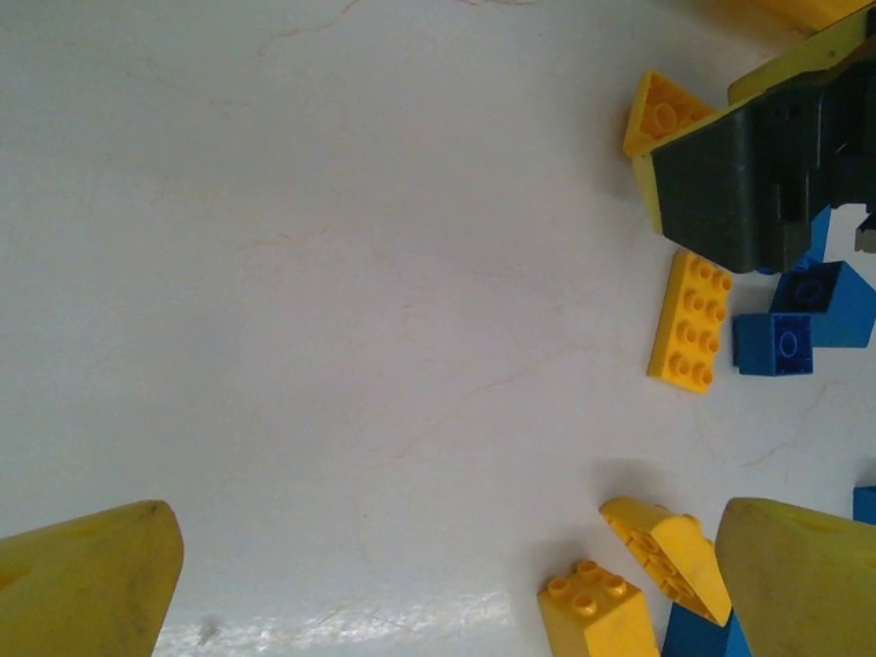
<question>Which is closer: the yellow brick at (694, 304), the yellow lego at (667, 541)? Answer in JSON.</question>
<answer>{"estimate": "yellow lego"}</answer>
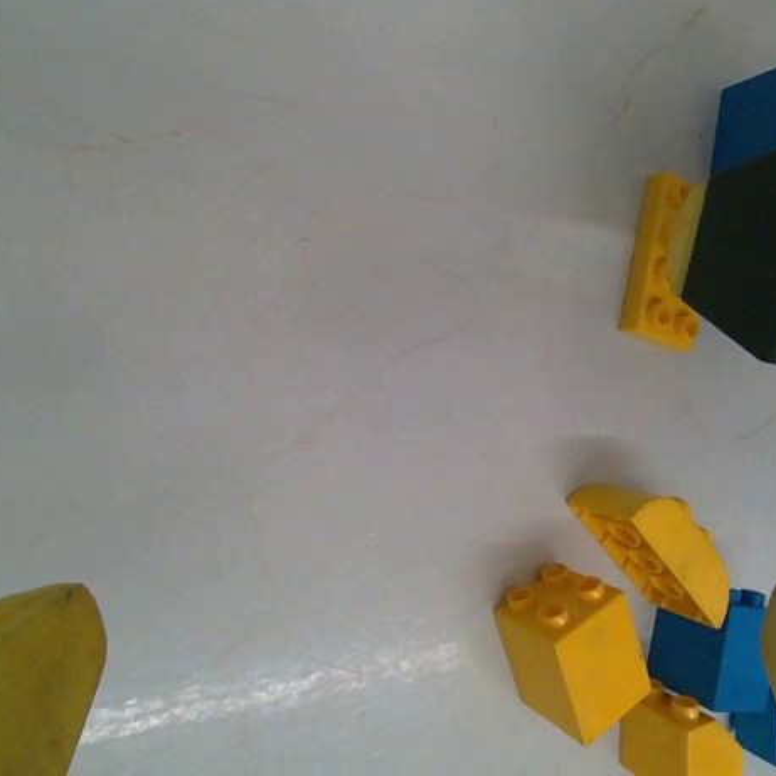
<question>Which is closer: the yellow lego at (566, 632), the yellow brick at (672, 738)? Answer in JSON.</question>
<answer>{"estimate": "yellow lego"}</answer>
